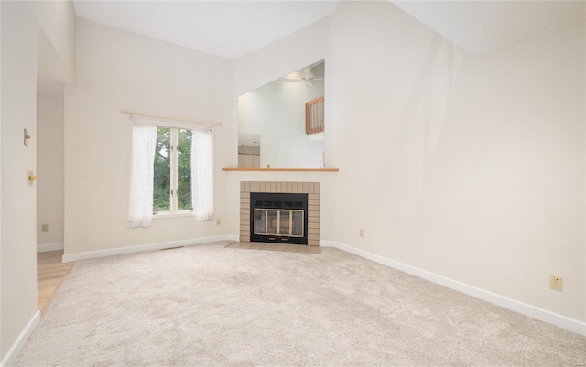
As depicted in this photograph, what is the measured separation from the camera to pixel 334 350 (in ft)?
5.68

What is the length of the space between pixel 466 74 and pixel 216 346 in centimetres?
301

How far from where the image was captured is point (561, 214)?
204 centimetres

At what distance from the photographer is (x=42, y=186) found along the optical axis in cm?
422

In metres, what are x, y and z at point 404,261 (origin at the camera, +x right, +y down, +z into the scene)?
(1.28, 0.89, 3.24)

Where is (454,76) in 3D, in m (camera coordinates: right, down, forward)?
(1.54, -1.02, 2.70)

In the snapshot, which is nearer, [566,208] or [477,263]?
[566,208]

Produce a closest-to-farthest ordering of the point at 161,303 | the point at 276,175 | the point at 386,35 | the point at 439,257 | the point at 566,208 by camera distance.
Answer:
the point at 566,208, the point at 161,303, the point at 439,257, the point at 386,35, the point at 276,175

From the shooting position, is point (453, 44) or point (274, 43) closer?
point (453, 44)

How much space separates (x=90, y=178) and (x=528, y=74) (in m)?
4.91

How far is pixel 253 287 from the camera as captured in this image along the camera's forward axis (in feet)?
8.99

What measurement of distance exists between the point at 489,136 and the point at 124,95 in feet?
14.7

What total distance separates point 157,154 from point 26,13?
2.55 m

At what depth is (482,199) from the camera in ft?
8.21

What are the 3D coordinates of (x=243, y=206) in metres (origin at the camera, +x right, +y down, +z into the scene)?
(-0.85, 0.39, 4.80)

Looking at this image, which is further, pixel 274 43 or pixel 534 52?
pixel 274 43

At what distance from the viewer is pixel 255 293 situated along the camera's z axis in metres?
2.61

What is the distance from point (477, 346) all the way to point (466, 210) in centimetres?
123

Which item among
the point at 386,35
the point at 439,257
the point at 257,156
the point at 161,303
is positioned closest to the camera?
the point at 161,303

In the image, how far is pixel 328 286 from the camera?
279cm

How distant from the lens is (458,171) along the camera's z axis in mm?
2688

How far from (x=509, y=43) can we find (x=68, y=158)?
16.3 feet

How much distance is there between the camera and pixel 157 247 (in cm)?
430
